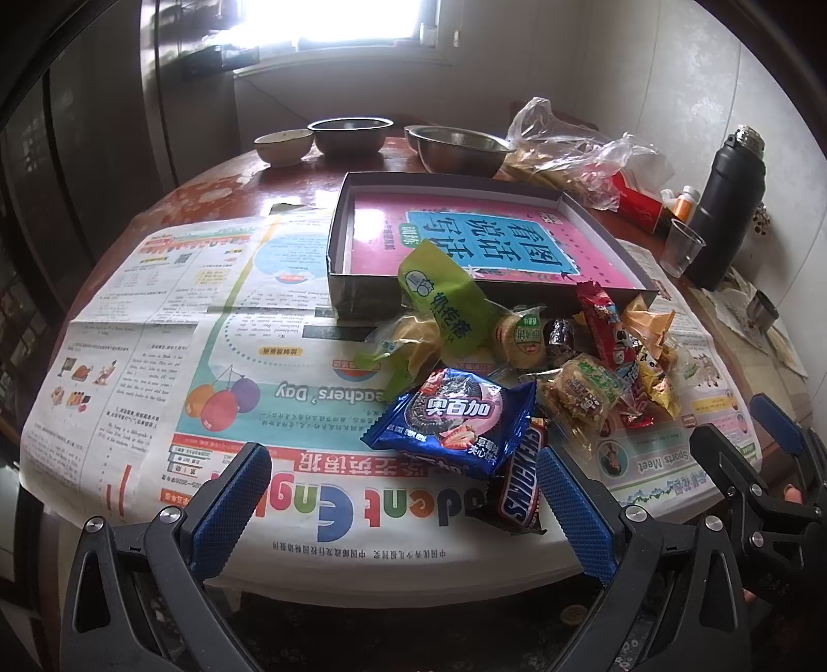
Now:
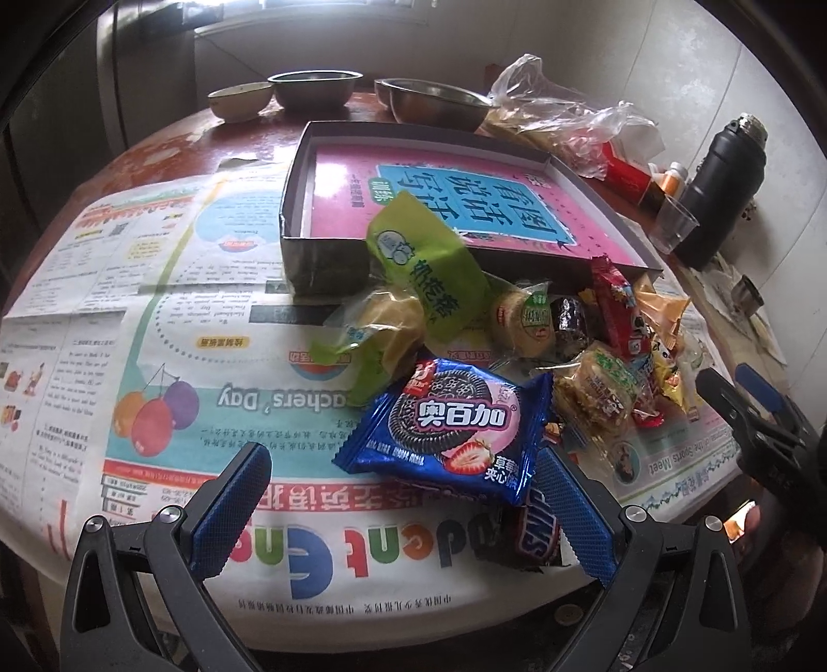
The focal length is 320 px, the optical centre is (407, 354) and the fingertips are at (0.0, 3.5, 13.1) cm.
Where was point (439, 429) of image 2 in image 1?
[440, 417]
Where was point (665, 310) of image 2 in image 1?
[651, 324]
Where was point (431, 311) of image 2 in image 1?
[449, 333]
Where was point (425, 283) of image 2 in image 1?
[443, 310]
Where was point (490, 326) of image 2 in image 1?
[492, 344]
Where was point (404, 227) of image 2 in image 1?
[426, 267]
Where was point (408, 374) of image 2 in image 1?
[425, 379]
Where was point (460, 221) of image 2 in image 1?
[474, 259]
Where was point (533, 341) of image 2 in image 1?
[524, 355]
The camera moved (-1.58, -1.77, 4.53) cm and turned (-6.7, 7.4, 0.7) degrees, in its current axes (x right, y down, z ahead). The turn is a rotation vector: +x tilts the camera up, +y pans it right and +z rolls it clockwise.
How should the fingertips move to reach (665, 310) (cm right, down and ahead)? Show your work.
Match in image 1: (651, 324)
Lens distortion: too large to triangulate
Estimated depth ≈ 16.4 cm
Right of the camera ≈ 17.6 cm
Down from the camera ≈ -3.0 cm
Offset = (right, down, depth) − fingertips = (17.6, -3.0, 16.4) − (0.0, 3.5, 13.1) = (17.6, -6.5, 3.3) cm
Between the fingers? no
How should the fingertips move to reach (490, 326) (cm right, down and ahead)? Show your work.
Match in image 1: (492, 344)
Lens distortion: small
Without the rotation = (492, 344) rotated by (6.7, -7.4, -0.7) degrees = (449, 306)
Shift in x = 449 − 490 = -41 px
Pixels from centre = 449 − 407 = 42 px
Depth = (focal length × move right − pixels from centre × move ahead) / shift = (320 × (-1.58) − 42 × 4.53) / (-41) = (-505.6 − 190.26) / (-41) = -695.86 / (-41) = 17.0 cm
Right of the camera = (x − centre x) × depth / focal length = (490 − 407) × 17.0 / 320 = 4.4 cm
Down from the camera = (y − centre y) × depth / focal length = (326 − 354) × 17.0 / 320 = -1.5 cm
Offset = (right, down, depth) − fingertips = (4.4, -1.5, 17.0) − (0.0, 3.5, 13.1) = (4.4, -5.0, 3.9) cm
Between the fingers? no
